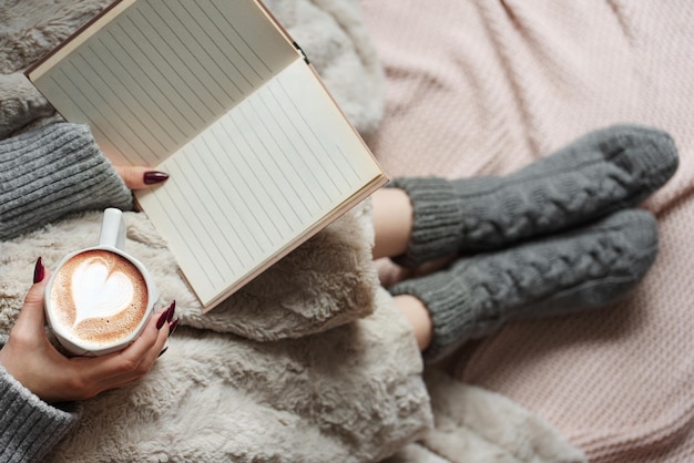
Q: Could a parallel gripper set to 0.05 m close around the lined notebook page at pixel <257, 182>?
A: No
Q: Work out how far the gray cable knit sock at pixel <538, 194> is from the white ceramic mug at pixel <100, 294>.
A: 0.536 m
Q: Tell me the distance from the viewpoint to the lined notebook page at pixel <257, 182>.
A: 0.922 m
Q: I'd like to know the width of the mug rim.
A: 0.089 m
